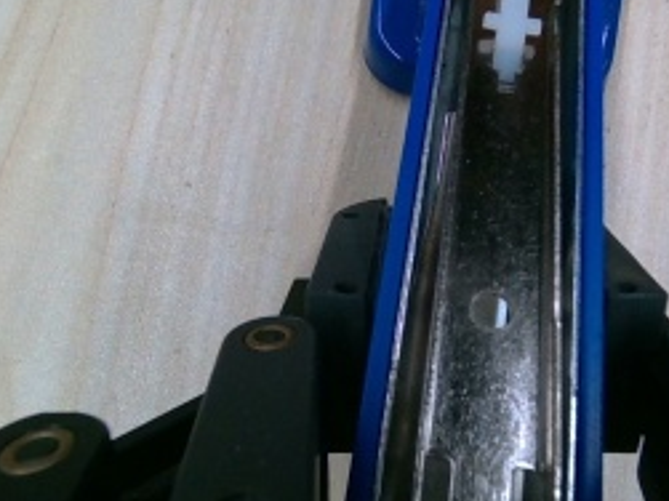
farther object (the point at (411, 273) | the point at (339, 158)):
the point at (339, 158)
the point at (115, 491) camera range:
6.5cm
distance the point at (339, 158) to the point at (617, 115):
5.8cm
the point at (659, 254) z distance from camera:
10.7cm
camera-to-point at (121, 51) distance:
12.9cm
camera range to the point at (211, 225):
11.9cm
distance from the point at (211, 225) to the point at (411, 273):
5.9cm
